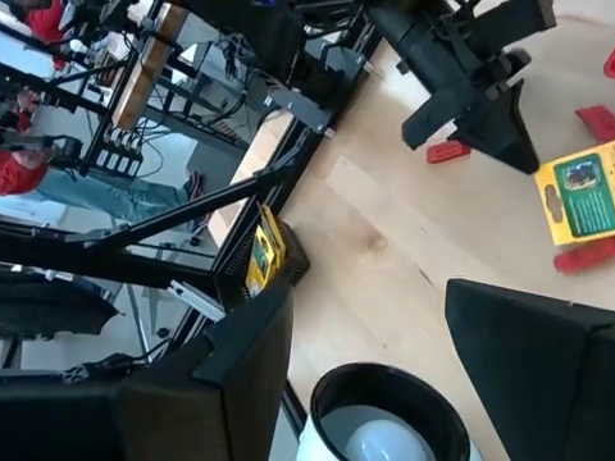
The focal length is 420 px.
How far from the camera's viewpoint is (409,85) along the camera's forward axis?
52.2cm

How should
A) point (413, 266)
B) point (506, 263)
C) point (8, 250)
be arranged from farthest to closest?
point (8, 250) > point (413, 266) > point (506, 263)

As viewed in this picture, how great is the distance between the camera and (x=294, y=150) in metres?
0.636

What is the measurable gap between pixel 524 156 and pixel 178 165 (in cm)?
279.7

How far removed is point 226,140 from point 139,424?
2.137 m

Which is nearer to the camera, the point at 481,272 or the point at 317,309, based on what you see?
the point at 481,272

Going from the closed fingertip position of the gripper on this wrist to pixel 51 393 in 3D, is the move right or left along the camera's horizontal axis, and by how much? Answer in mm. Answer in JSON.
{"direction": "left", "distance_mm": 39}

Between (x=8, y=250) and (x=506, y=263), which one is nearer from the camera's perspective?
(x=506, y=263)

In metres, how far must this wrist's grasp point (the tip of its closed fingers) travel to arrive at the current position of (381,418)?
0.227

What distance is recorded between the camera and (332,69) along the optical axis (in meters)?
0.594

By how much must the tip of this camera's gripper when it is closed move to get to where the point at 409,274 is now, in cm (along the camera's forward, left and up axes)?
(34.0, -9.4, -3.0)

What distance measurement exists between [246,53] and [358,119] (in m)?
0.171

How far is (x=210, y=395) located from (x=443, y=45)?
329 millimetres

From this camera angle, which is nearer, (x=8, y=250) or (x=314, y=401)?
(x=314, y=401)

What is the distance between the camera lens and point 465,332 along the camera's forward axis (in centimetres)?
9.3

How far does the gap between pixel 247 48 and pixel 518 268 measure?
0.405 metres

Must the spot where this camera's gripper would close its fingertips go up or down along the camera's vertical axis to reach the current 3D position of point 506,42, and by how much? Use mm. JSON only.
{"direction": "up", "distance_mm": 164}

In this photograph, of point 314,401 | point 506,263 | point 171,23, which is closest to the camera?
point 314,401

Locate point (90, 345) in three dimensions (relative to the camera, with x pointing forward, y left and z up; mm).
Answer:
(3288, 1657, -879)

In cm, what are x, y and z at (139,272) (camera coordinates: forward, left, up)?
(60.8, 23.9, -5.9)

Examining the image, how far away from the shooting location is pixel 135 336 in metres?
2.937

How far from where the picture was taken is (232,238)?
27.62 inches

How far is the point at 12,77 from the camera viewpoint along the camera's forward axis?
63.45 inches

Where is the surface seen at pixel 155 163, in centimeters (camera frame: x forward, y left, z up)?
(193.2, 68.5, 30.6)

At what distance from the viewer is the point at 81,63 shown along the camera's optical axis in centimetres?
236.2

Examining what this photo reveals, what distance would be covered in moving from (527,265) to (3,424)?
1.268ft

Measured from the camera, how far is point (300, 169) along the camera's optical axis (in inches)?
25.40
